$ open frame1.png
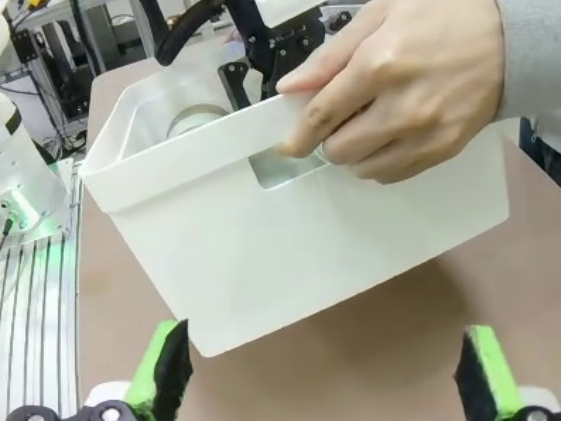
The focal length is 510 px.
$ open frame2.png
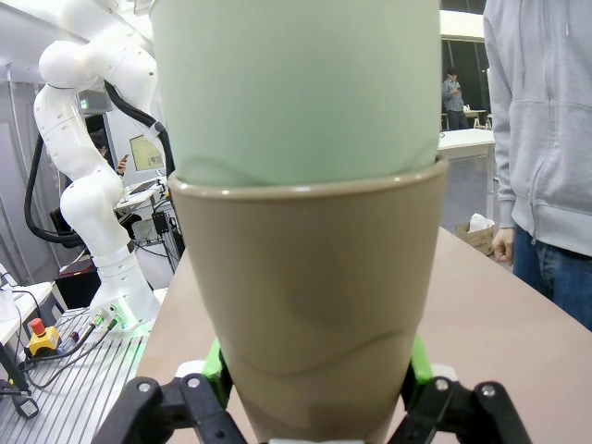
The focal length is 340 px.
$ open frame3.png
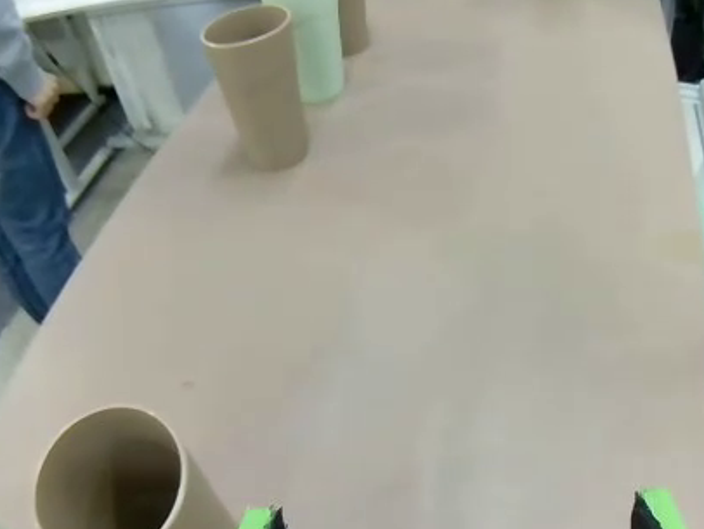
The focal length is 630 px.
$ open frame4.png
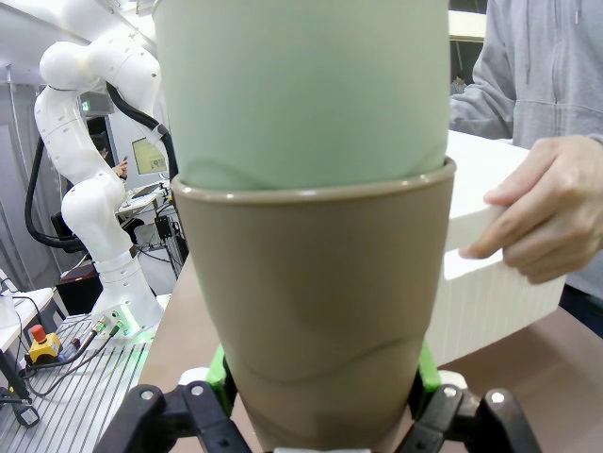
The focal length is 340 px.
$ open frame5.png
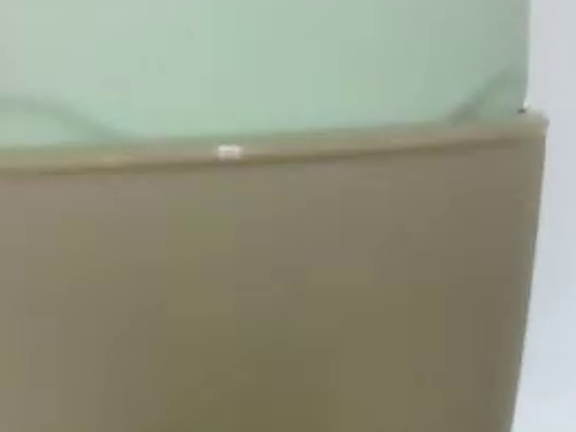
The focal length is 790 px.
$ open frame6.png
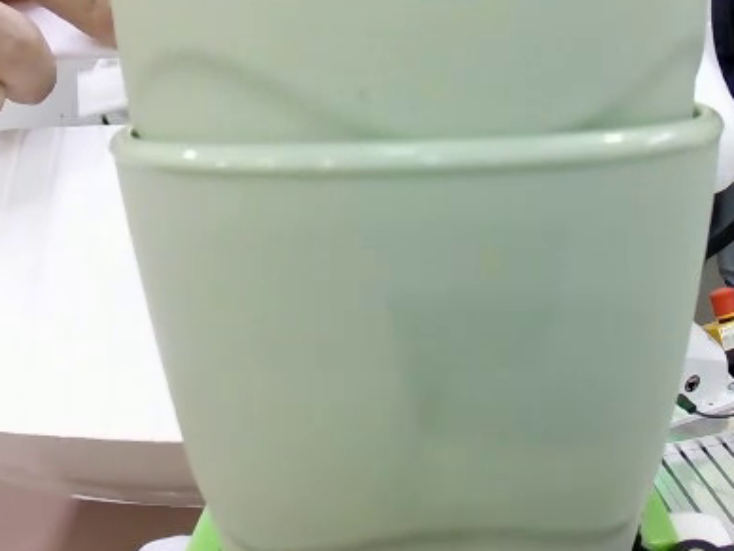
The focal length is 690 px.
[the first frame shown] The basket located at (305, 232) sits 34.8 centimeters from the camera.
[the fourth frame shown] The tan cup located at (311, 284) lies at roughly 6.9 centimeters from the camera.
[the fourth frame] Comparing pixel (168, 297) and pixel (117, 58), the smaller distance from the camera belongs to pixel (117, 58).
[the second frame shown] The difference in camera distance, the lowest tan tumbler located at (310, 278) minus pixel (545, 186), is -42.1 centimeters.
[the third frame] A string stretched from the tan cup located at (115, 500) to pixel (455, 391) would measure 25.5 centimeters.
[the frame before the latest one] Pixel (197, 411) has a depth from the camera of 6.6 centimeters.
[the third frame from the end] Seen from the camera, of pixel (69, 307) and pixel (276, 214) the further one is pixel (69, 307).
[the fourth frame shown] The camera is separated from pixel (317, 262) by 6.7 centimeters.
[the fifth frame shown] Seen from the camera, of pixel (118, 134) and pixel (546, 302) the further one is pixel (546, 302).
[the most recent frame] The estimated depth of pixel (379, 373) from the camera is 7.0 centimeters.
